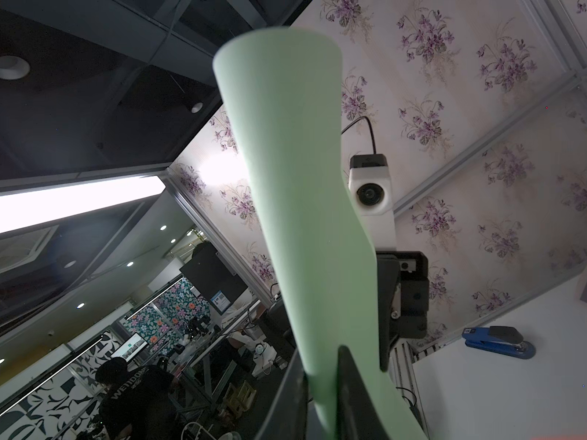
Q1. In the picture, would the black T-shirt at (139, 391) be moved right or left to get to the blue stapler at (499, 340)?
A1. Right.

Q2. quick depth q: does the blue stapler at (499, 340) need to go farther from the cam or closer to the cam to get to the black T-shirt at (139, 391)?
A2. Farther.

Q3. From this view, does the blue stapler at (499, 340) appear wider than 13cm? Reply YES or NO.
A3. NO.

